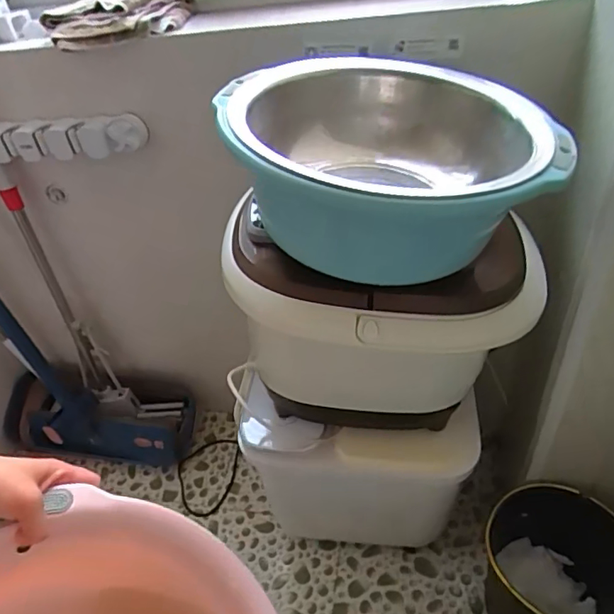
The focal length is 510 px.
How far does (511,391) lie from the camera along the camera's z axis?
1.05 m

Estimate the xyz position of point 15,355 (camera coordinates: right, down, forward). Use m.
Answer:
(-0.686, 0.114, 1.192)

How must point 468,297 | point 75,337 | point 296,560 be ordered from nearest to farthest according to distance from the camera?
1. point 468,297
2. point 296,560
3. point 75,337

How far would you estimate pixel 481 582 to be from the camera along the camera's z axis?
0.98 metres

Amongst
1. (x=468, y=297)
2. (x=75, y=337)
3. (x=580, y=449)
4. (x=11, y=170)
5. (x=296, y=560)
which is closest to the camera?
(x=468, y=297)

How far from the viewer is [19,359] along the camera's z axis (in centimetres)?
120.9

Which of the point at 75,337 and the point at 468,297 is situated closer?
the point at 468,297

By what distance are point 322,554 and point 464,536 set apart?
0.29 meters

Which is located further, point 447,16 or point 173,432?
point 173,432

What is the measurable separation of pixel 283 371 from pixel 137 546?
0.26 meters

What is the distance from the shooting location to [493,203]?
445 mm

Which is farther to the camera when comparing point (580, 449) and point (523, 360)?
point (523, 360)

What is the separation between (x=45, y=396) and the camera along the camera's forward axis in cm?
126.4

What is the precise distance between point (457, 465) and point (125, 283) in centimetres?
78.0

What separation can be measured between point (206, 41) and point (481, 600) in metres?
1.08

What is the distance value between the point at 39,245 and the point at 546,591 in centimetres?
119.7

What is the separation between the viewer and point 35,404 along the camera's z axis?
4.121 feet

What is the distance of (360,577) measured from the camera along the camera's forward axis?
39.77 inches

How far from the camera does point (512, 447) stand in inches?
42.44

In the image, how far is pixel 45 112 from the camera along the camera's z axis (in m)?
0.85

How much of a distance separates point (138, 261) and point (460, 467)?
0.74 meters

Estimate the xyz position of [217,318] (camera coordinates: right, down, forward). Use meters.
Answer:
(-0.207, 0.027, 1.167)

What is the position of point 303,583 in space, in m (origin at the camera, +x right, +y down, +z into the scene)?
(-0.006, 0.550, 1.004)
